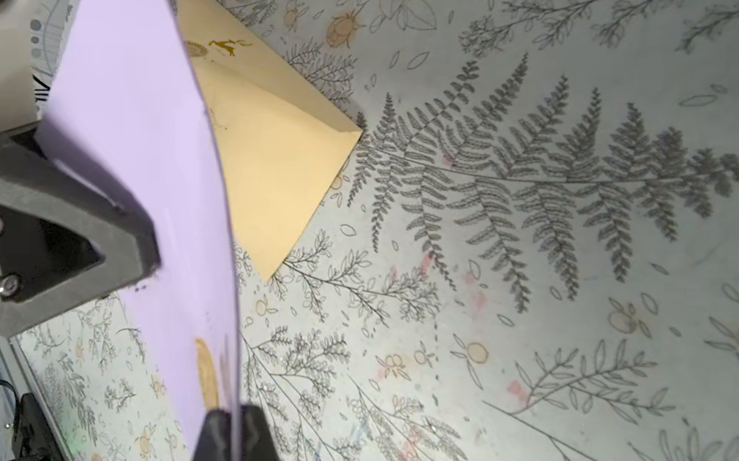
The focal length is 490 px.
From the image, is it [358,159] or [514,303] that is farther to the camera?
[358,159]

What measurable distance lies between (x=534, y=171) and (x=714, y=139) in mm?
56

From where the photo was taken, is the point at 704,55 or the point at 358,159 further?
the point at 358,159

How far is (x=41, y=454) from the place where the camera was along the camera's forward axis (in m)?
0.469

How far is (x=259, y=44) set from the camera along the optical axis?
0.317m

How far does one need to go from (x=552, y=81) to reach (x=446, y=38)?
0.053 metres

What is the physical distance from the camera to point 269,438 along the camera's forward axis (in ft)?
0.290

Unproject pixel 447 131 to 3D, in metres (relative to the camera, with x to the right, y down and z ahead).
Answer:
(0.034, -0.045, 0.252)

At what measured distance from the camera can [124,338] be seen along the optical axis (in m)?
0.410

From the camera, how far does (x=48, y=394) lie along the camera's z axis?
493mm

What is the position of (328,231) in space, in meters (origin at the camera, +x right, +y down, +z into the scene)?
(-0.026, 0.000, 0.291)

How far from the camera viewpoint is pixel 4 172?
13.6cm

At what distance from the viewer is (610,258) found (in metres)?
0.219

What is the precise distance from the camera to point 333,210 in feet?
0.945

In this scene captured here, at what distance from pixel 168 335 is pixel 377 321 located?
0.134m

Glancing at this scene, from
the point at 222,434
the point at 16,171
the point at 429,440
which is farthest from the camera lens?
the point at 429,440

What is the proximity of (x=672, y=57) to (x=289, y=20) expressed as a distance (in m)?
0.198

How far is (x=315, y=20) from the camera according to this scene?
0.973ft

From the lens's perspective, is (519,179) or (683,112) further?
(519,179)

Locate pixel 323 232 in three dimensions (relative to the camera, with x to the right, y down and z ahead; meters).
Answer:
(-0.029, 0.001, 0.292)

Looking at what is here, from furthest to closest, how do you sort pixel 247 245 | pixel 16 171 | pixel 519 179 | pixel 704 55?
pixel 247 245
pixel 519 179
pixel 704 55
pixel 16 171

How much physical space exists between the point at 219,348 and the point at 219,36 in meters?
0.262
